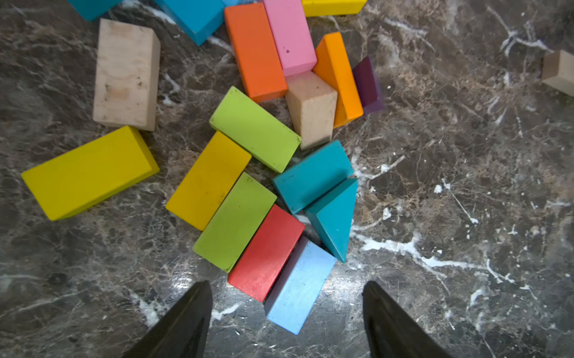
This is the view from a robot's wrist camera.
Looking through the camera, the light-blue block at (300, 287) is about 15.1 centimeters away.
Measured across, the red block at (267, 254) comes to 3.0 centimeters.
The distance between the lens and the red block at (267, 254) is 14.4 centimeters.
